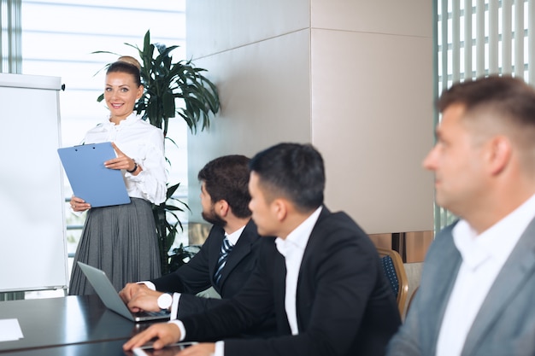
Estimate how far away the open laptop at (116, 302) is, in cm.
238.7
